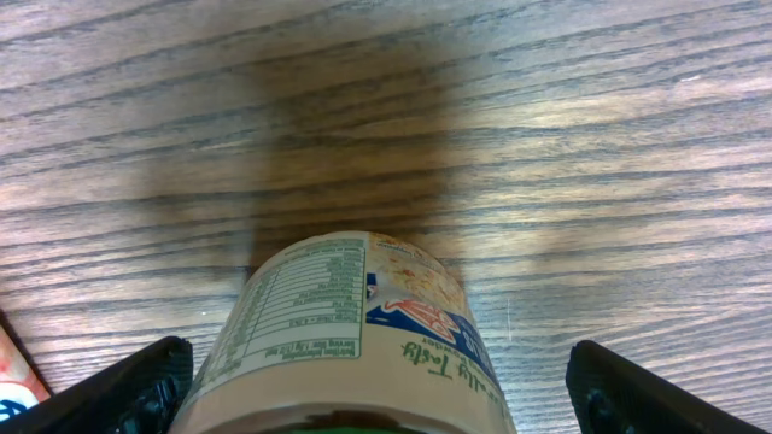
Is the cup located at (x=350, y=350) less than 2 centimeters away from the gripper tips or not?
no
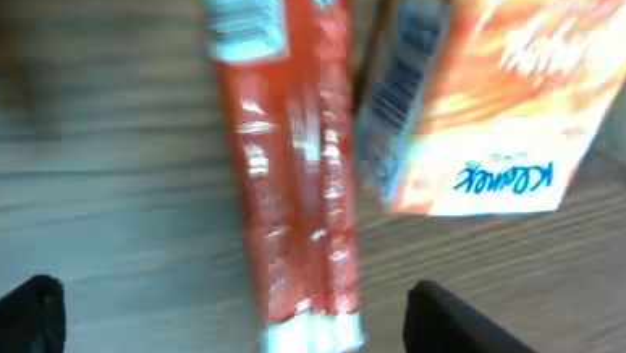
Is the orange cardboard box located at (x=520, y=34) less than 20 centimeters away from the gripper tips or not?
yes
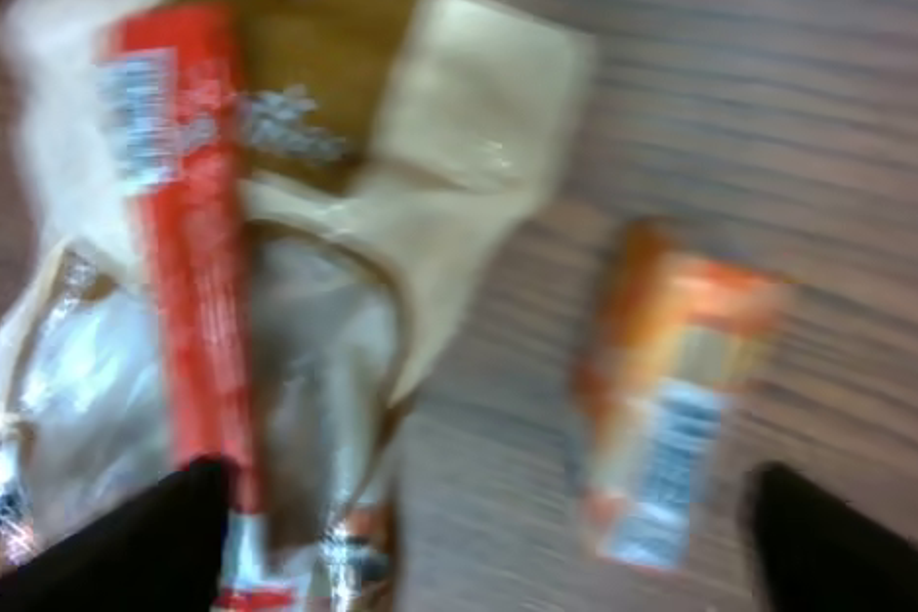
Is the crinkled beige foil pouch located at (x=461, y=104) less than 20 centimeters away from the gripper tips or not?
yes
